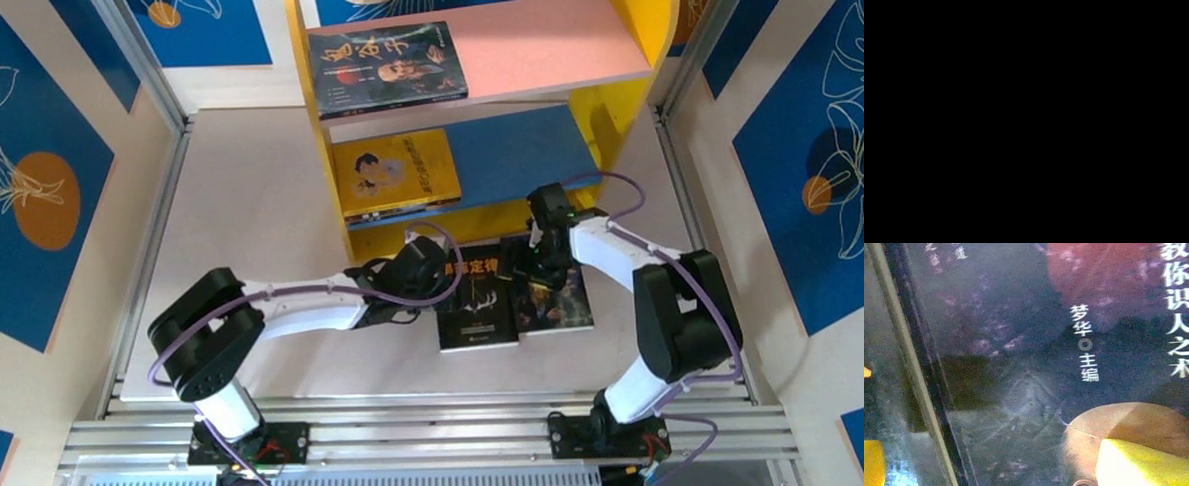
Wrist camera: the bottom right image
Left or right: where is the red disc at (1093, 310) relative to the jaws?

My answer: right.

